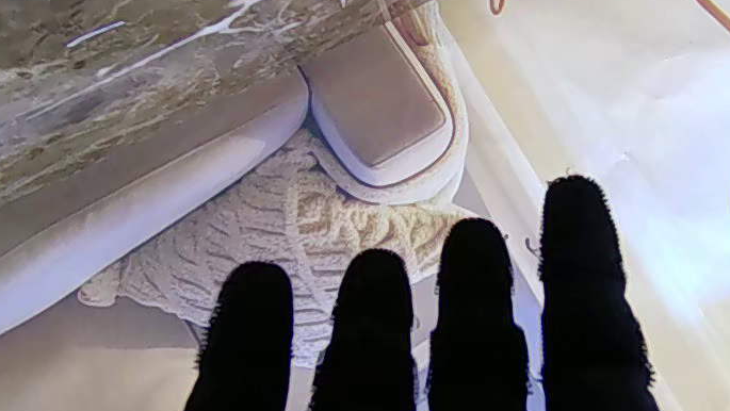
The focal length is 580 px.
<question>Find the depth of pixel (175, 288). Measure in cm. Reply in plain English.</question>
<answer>48.5cm, roughly.</answer>
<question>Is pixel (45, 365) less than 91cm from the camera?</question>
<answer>Yes</answer>
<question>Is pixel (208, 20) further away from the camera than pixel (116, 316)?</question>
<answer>No</answer>
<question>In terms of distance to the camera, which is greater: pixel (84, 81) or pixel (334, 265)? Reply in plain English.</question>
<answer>I think pixel (334, 265).</answer>
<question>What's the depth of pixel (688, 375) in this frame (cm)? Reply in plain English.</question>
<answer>About 44.4cm from the camera.</answer>
